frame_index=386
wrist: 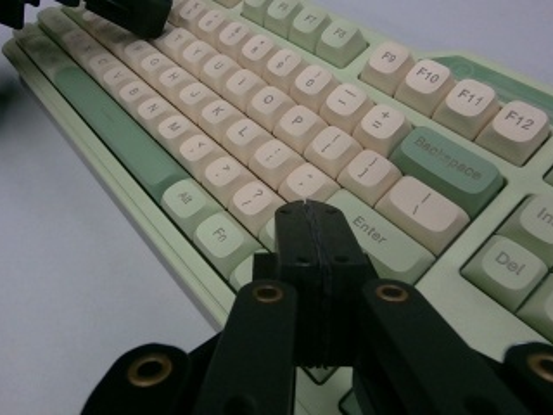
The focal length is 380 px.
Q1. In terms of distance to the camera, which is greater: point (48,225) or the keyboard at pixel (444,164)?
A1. Point (48,225) lies farther out.

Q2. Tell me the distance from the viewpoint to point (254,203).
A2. Around 141 mm.

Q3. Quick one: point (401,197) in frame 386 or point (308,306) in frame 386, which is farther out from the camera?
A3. That's point (401,197) in frame 386.

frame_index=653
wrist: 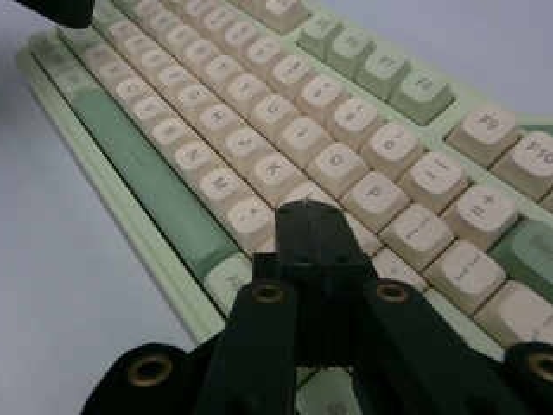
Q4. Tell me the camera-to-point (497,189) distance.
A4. Maybe 121 mm.

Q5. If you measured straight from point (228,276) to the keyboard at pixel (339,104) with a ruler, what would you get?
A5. Estimated: 81 mm.

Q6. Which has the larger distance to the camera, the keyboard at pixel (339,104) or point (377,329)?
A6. the keyboard at pixel (339,104)

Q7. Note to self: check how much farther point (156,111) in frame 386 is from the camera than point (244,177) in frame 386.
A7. 27 mm more distance.

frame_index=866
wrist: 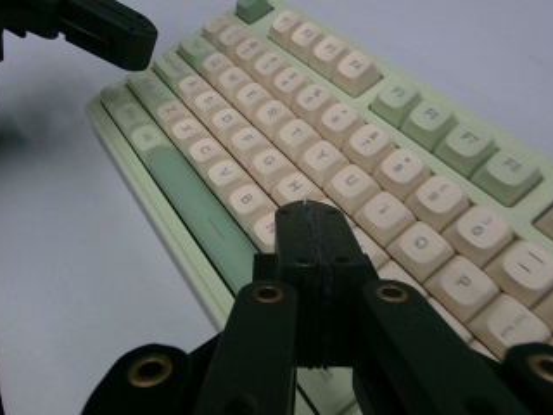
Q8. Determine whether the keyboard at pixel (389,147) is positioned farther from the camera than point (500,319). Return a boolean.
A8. true

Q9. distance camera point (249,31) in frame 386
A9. It's 189 mm away.

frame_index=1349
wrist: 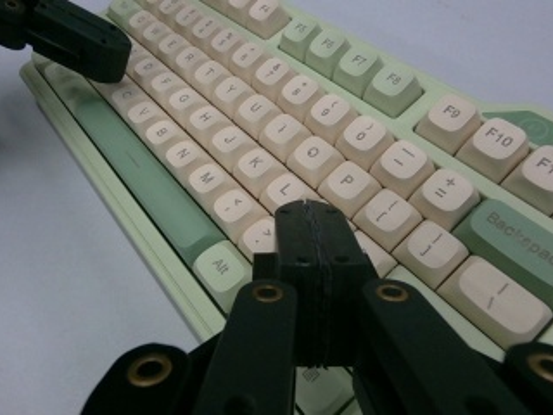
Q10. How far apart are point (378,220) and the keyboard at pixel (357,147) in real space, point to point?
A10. Straight line: 31 mm.

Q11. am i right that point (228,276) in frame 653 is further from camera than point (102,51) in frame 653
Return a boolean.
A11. false

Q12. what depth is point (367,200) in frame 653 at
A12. About 130 mm.

